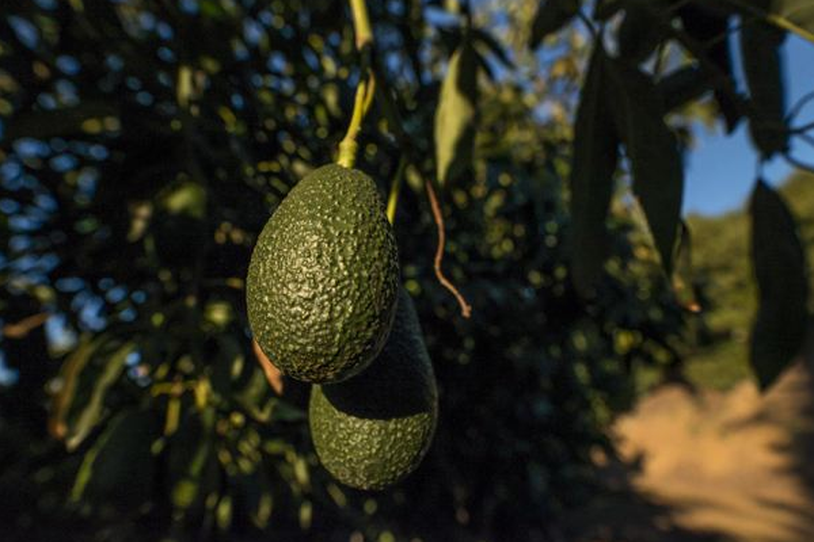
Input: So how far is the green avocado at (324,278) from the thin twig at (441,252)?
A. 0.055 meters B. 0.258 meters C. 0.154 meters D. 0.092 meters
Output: D. 0.092 meters
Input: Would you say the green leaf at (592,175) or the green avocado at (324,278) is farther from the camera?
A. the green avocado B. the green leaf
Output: B. the green leaf
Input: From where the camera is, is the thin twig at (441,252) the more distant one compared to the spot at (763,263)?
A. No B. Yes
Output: A. No
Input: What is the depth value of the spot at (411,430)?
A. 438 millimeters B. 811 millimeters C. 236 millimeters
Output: A. 438 millimeters
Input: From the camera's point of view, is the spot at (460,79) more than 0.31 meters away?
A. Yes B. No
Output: A. Yes
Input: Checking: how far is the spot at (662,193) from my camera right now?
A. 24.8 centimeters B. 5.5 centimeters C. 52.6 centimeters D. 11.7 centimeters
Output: C. 52.6 centimeters
